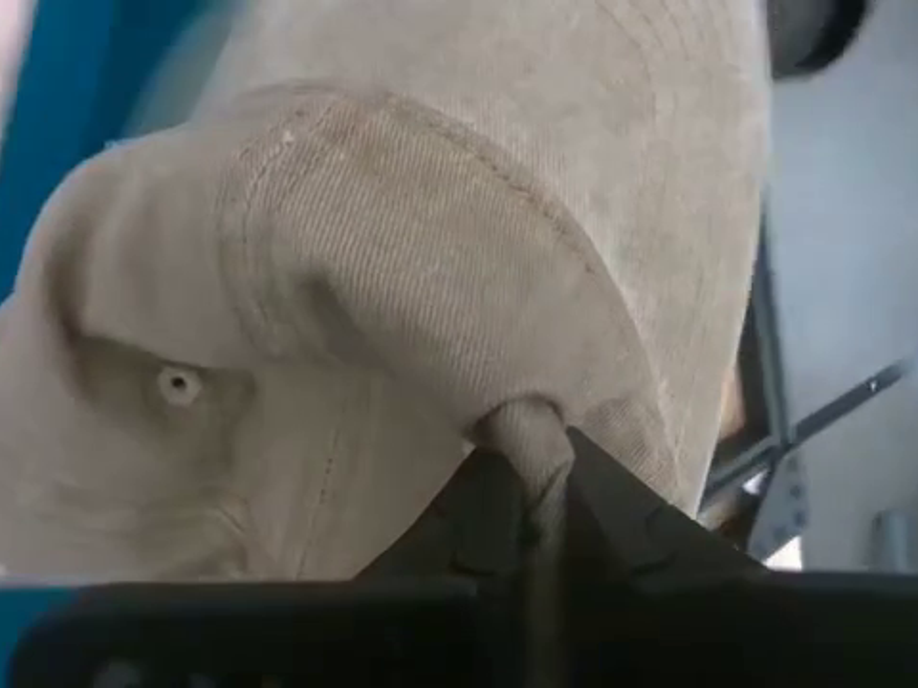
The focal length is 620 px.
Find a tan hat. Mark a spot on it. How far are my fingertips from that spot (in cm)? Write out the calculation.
Where the fingertips would meet: at (533, 452), depth ≈ 10.9 cm
Tan hat: at (421, 287), depth ≈ 9.4 cm
Forward = object depth - fingertip depth = 9.4 - 10.9 = -1.5 cm
Right of the fingertips ≈ -1.8 cm
Down from the fingertips ≈ -2.8 cm
Straight-line distance = √(forward² + right² + down²) = √((-1.5)² + (-1.8)² + (-2.8)²) = 3.7 cm
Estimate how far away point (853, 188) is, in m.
1.886
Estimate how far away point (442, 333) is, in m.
0.095
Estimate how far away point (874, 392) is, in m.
2.112
